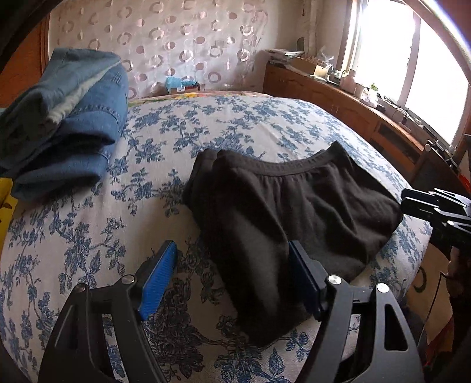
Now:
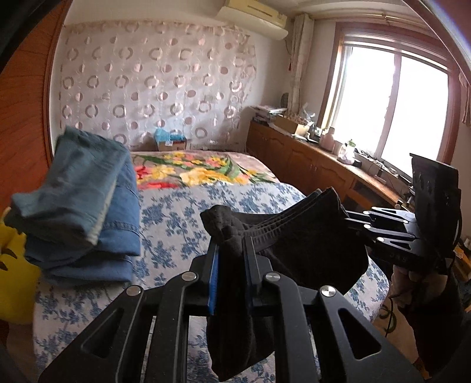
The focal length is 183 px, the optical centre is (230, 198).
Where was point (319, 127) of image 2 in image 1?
[339, 69]
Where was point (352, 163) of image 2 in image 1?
[376, 107]
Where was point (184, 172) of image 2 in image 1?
hidden
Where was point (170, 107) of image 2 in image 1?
[179, 55]
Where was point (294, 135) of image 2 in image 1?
[313, 75]
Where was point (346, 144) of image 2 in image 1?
[368, 88]
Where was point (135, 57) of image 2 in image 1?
[135, 14]
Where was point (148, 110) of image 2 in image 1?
[156, 60]
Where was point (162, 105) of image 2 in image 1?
[170, 54]
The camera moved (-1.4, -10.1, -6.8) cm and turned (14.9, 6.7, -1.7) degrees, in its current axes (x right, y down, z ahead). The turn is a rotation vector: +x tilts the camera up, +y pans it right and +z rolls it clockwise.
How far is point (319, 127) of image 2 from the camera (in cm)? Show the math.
In image 1: (339, 69)
Lens distortion: too large to triangulate
Depth by eye ≈ 173.8 cm
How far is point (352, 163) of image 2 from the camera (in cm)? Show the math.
In image 1: (376, 107)
Lens distortion: too large to triangulate
Depth by eye ≈ 134.2 cm
